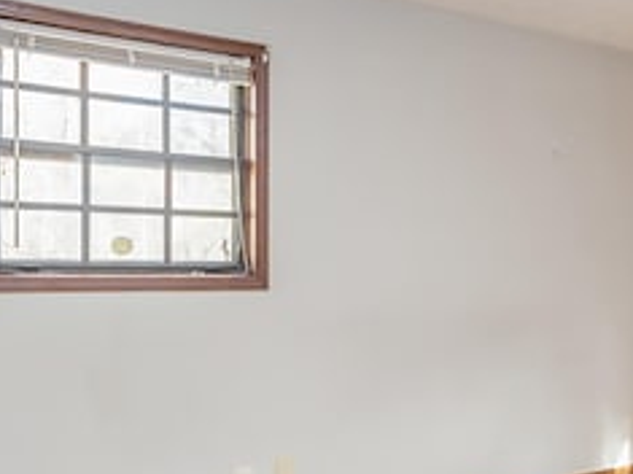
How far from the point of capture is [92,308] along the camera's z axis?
331 cm

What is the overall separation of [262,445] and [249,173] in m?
1.15

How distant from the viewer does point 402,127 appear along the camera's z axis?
385 cm

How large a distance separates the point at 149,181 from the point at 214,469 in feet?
3.92

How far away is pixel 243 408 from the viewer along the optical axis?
3521mm

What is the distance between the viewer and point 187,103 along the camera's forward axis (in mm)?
3530

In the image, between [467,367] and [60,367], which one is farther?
[467,367]

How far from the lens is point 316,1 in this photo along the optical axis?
370 centimetres

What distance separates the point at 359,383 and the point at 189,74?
1513 mm

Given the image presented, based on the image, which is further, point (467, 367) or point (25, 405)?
point (467, 367)

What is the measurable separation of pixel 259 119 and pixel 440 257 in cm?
107

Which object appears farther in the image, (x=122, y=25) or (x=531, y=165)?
(x=531, y=165)

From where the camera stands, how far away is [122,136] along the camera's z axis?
135 inches

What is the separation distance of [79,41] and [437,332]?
1.95 meters

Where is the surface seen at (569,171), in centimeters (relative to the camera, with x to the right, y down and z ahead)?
(139, -37, 425)

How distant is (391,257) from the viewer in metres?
3.82

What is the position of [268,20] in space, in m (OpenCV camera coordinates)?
(-0.17, -0.92, 3.61)

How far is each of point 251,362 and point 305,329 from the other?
268mm

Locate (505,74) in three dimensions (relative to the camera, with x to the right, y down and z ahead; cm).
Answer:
(98, -85, 410)

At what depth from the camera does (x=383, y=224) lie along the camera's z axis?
3.80 m

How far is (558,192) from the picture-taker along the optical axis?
4.22m
